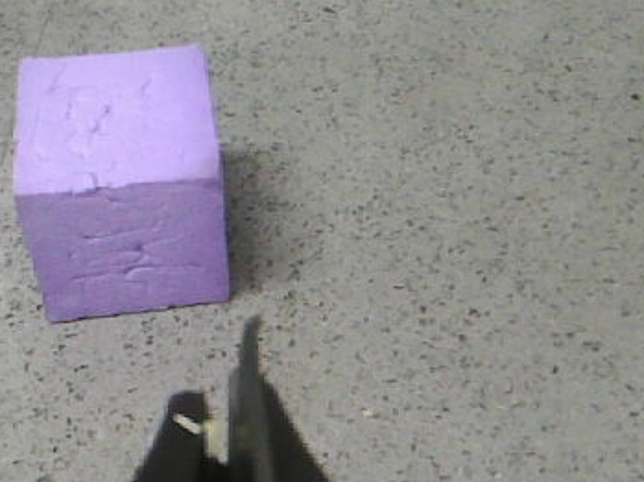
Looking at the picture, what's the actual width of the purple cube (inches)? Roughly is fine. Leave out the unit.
2
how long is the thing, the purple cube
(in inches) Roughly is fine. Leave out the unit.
3
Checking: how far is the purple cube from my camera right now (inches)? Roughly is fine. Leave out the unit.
10
